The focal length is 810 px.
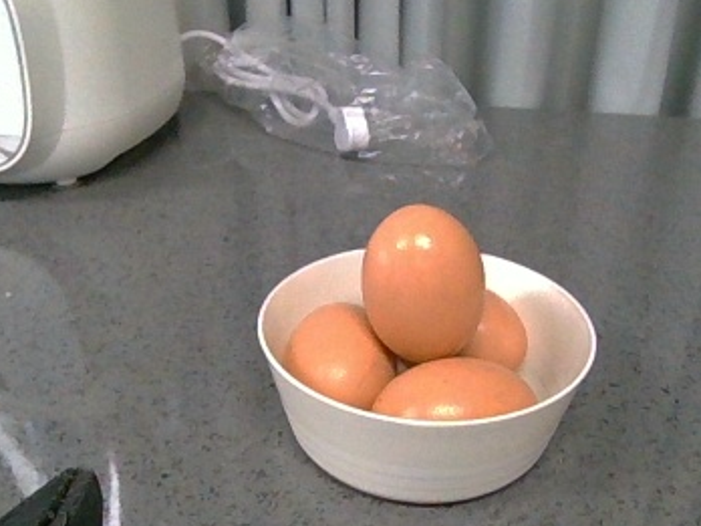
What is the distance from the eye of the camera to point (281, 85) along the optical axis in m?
0.635

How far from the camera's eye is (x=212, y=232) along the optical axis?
0.463 meters

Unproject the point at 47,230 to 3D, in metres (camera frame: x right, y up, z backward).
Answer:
(-0.175, 0.018, -0.465)

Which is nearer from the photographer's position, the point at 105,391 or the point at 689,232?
the point at 105,391

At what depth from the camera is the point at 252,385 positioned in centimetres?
33.0

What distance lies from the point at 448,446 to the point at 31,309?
23.6cm

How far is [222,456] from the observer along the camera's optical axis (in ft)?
0.950

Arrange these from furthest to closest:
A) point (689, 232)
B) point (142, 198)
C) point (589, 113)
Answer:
point (589, 113) > point (142, 198) > point (689, 232)

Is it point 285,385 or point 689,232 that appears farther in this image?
point 689,232

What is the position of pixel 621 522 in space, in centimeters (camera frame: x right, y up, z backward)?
(9.0, -8.7, -26.1)

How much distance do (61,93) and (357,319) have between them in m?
0.267

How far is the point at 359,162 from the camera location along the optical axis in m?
0.574

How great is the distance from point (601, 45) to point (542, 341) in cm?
45.7

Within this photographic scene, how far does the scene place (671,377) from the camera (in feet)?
1.112

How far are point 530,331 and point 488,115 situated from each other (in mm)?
397

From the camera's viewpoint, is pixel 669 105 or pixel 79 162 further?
pixel 669 105

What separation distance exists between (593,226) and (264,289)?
0.675 ft

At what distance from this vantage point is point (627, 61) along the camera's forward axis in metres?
0.678

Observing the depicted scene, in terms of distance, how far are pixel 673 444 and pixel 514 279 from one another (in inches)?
3.43

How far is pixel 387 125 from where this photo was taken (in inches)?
22.37

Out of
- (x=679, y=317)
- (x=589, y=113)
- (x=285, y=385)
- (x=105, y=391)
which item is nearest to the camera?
(x=285, y=385)

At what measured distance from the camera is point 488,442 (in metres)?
0.246

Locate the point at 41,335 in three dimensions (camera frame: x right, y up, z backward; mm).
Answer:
(-141, -33, -363)
